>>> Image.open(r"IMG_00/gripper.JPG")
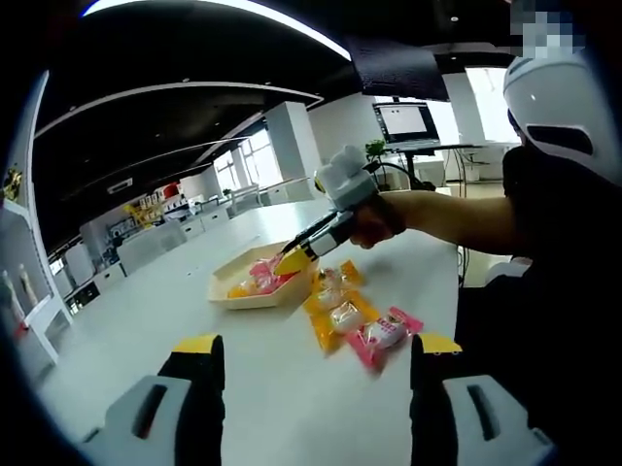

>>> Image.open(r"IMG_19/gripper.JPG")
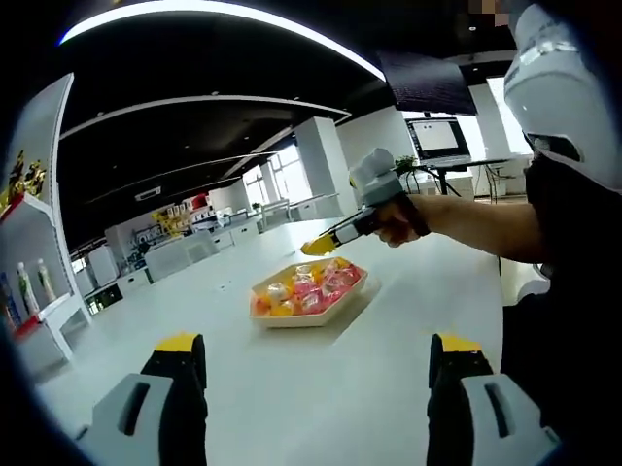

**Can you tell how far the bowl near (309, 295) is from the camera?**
11.8 in

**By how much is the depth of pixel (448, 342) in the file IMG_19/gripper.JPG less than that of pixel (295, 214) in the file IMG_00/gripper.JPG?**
29.4 in

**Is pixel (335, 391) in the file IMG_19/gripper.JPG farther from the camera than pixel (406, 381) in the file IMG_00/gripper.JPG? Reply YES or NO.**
YES

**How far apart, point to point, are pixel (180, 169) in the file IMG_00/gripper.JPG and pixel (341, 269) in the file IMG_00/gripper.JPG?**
264.2 in

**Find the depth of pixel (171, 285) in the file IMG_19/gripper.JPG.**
26.4 in

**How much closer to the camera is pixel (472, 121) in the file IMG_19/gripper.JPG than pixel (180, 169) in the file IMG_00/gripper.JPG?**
89.9 in

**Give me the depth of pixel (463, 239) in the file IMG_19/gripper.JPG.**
10.4 in

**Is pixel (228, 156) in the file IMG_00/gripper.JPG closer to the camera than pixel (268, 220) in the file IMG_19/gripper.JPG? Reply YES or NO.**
NO

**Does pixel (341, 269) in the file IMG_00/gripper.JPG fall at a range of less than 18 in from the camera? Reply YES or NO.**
YES

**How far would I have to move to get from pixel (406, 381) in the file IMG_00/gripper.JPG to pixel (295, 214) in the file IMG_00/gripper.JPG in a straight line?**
29.4 in

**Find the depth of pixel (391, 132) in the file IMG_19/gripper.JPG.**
163.4 in

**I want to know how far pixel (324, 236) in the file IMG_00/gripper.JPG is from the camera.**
10.3 in

